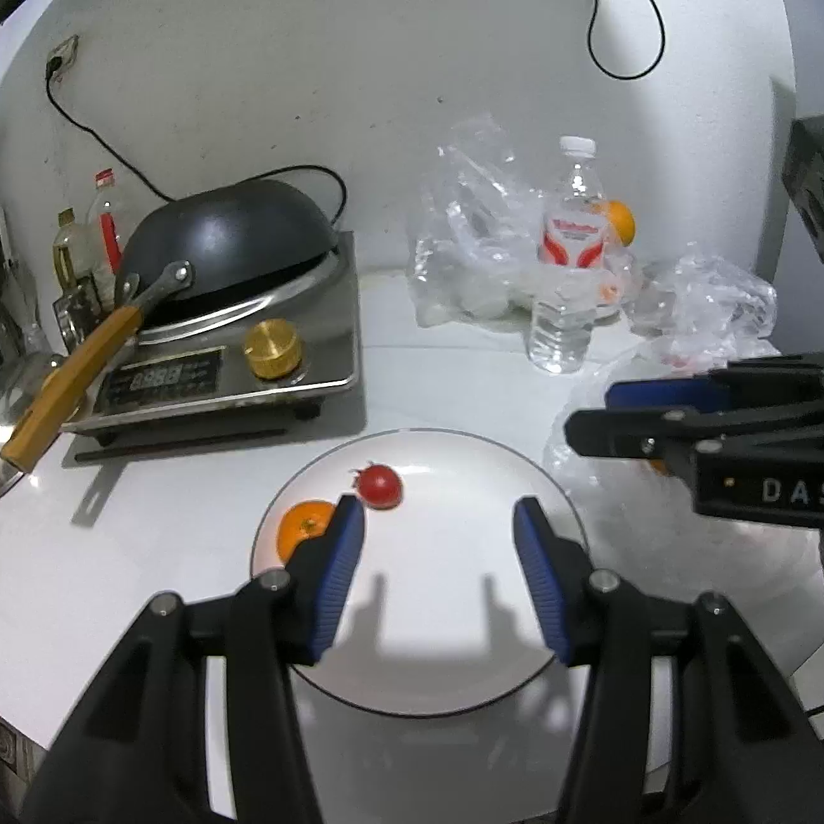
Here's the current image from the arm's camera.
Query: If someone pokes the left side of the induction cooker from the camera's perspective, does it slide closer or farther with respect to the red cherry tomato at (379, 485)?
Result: closer
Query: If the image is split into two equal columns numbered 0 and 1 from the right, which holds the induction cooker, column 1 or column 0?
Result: column 1
